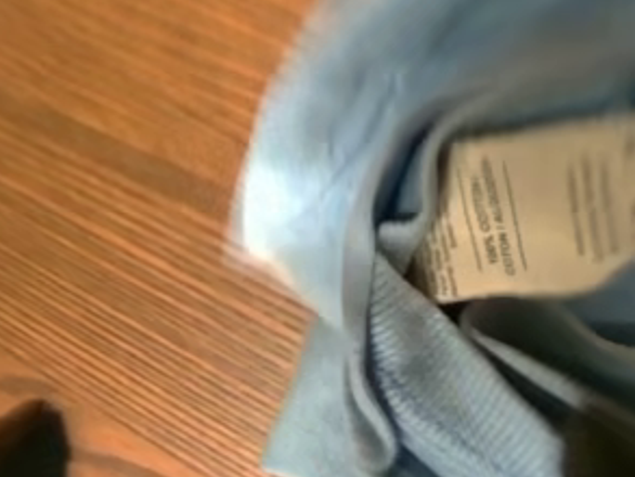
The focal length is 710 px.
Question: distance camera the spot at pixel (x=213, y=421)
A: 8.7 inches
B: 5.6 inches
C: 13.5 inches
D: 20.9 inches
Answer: A

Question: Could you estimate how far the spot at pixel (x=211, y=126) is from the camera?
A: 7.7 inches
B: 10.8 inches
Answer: A

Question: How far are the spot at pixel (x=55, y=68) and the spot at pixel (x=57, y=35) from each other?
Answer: 0.4 inches

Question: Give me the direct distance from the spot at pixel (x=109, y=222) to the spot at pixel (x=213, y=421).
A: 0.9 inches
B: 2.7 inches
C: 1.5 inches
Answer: B

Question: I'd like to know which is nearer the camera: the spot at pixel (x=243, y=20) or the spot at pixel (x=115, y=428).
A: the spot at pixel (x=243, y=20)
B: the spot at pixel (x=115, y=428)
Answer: A

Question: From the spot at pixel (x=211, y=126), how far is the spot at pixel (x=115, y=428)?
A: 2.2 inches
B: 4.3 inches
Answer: B

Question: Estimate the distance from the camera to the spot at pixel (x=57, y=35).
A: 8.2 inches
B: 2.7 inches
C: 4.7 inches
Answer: A

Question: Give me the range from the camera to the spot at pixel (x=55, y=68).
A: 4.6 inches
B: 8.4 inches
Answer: B

